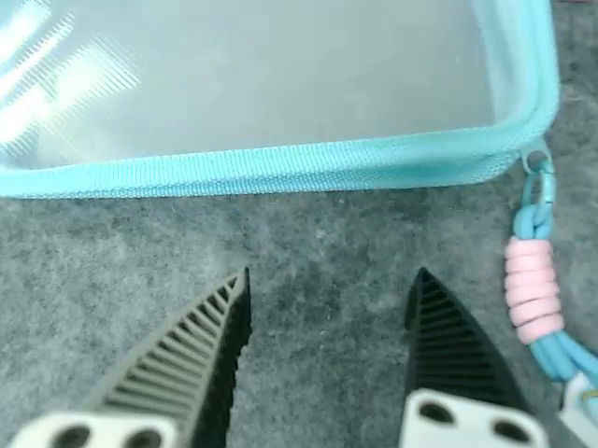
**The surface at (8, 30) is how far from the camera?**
6.9 inches.

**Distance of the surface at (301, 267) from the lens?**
5.7 inches.

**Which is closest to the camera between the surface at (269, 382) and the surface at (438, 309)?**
The surface at (438, 309).

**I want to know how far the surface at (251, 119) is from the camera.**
6.3 inches.

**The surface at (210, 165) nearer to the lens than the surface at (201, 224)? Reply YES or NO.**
YES.

